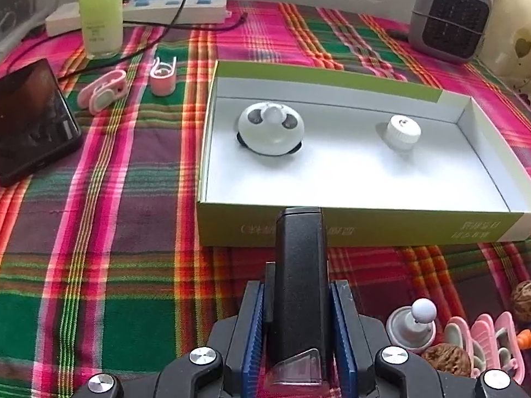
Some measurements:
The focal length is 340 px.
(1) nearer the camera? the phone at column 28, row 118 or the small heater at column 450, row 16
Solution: It's the phone.
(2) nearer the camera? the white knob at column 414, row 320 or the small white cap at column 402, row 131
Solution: It's the white knob.
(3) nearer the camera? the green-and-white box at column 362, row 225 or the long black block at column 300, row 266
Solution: It's the long black block.
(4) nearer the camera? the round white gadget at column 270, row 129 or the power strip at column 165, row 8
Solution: It's the round white gadget.
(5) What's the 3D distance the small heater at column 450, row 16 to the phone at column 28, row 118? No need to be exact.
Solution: 20 in
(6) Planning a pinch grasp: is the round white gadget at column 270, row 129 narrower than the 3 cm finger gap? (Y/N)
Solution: N
